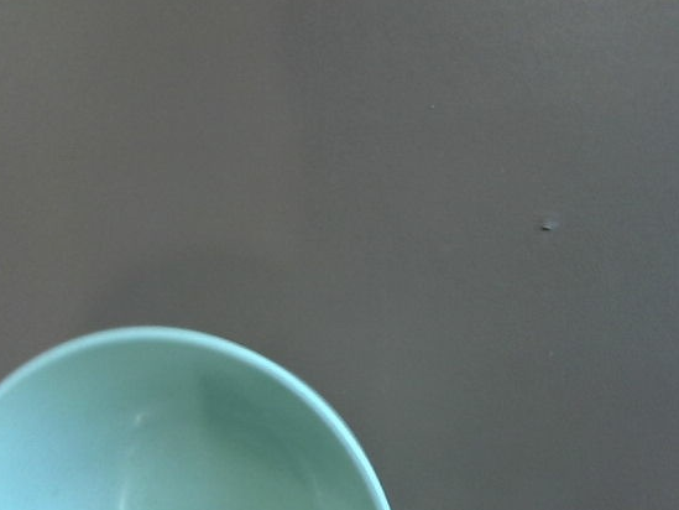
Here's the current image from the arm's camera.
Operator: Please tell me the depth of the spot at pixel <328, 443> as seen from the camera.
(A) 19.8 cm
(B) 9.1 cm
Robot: A
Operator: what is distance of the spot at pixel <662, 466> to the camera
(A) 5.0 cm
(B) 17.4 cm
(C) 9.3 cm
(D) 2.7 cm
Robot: B
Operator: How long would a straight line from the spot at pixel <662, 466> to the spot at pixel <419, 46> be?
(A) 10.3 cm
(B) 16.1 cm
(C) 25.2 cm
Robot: B
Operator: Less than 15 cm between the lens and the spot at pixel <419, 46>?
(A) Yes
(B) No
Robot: B
